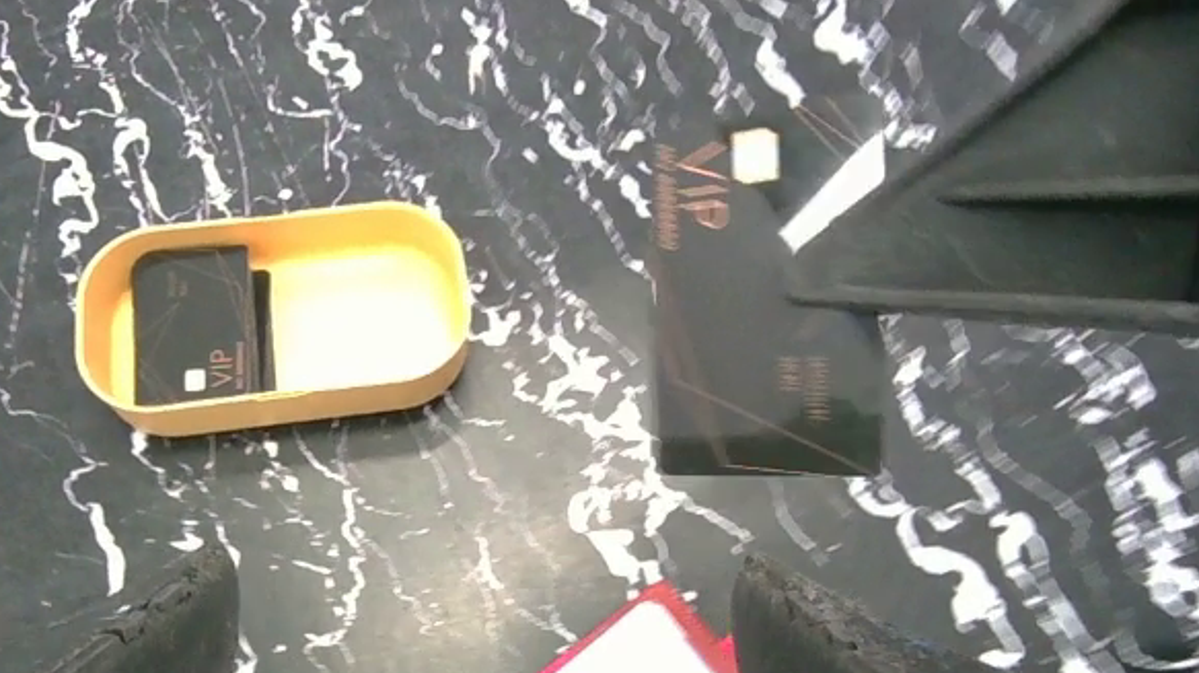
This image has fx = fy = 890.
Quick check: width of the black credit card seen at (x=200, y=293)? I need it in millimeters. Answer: Measured across, the black credit card seen at (x=200, y=293) comes to 64 millimetres.
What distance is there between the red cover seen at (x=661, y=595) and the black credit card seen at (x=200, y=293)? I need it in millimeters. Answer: The real-world distance between the red cover seen at (x=661, y=595) and the black credit card seen at (x=200, y=293) is approximately 276 millimetres.
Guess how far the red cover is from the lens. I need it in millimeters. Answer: The picture puts the red cover at a depth of 434 millimetres.
